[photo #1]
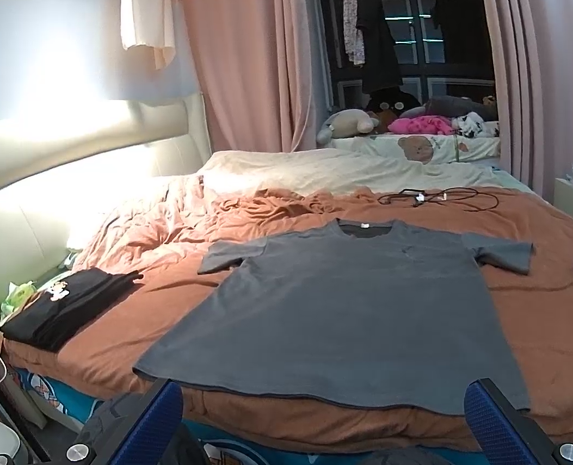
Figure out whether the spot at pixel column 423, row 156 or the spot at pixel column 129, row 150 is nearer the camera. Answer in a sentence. Between the spot at pixel column 129, row 150 and the spot at pixel column 423, row 156, the one closer to the camera is the spot at pixel column 129, row 150.
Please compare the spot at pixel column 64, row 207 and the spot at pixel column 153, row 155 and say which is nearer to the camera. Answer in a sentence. Looking at the spot at pixel column 64, row 207 and the spot at pixel column 153, row 155, what sits nearer the lens is the spot at pixel column 64, row 207.
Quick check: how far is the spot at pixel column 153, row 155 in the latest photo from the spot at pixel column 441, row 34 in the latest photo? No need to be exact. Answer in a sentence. A string stretched from the spot at pixel column 153, row 155 in the latest photo to the spot at pixel column 441, row 34 in the latest photo would measure 2.4 m.
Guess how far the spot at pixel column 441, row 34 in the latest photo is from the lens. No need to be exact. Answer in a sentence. As far as I can tell, the spot at pixel column 441, row 34 in the latest photo is 2.3 m from the camera.
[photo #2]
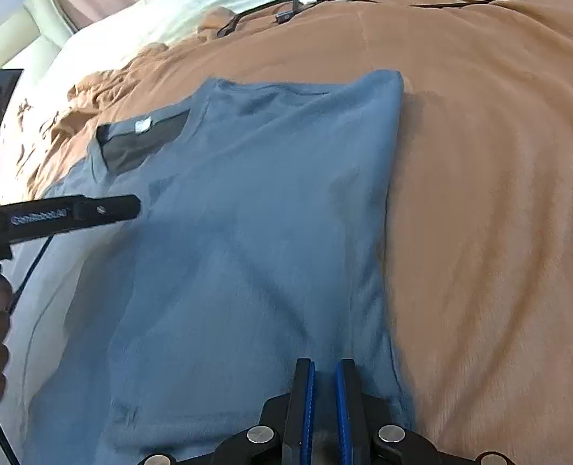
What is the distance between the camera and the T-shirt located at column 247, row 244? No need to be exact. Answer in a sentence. From where the picture was taken, the T-shirt located at column 247, row 244 is about 0.2 m away.
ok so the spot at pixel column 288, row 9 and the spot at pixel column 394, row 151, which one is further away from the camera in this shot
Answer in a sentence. Between the spot at pixel column 288, row 9 and the spot at pixel column 394, row 151, the one lying at greater depth is the spot at pixel column 288, row 9.
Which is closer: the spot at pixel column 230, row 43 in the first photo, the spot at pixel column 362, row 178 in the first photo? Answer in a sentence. Between the spot at pixel column 230, row 43 in the first photo and the spot at pixel column 362, row 178 in the first photo, the one that comes first in depth is the spot at pixel column 362, row 178 in the first photo.
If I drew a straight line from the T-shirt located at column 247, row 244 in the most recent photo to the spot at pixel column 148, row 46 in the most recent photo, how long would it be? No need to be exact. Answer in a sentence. The distance of the T-shirt located at column 247, row 244 in the most recent photo from the spot at pixel column 148, row 46 in the most recent photo is about 0.6 m.
